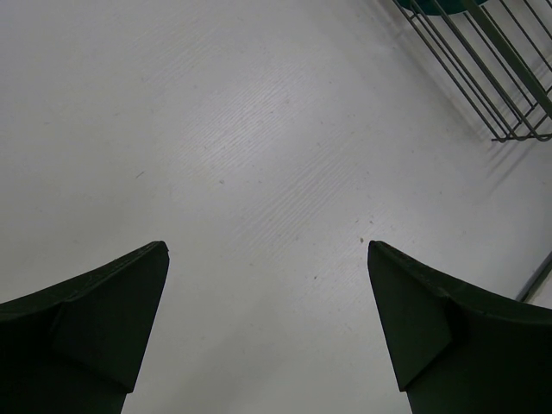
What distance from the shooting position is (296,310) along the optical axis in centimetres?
36.9

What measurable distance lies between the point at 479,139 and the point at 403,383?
0.423m

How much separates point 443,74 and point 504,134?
0.117 m

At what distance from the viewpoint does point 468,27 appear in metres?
0.439

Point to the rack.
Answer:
(483, 78)

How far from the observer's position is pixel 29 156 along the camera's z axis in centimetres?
31.7

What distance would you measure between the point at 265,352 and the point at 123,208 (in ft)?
0.686

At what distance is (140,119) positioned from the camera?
13.45 inches

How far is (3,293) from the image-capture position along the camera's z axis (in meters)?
0.306

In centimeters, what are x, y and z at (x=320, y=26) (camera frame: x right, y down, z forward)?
(4.9, -21.8, 39.3)

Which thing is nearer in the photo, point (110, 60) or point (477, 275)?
point (110, 60)

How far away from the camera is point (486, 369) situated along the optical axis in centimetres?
6.6

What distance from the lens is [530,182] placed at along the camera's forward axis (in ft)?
1.491

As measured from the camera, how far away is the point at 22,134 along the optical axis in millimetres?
316

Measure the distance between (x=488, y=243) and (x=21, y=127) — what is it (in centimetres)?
54.2

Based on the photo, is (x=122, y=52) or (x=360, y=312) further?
(x=360, y=312)

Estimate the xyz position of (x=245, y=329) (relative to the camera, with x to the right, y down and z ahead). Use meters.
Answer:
(-0.035, 0.124, 0.356)
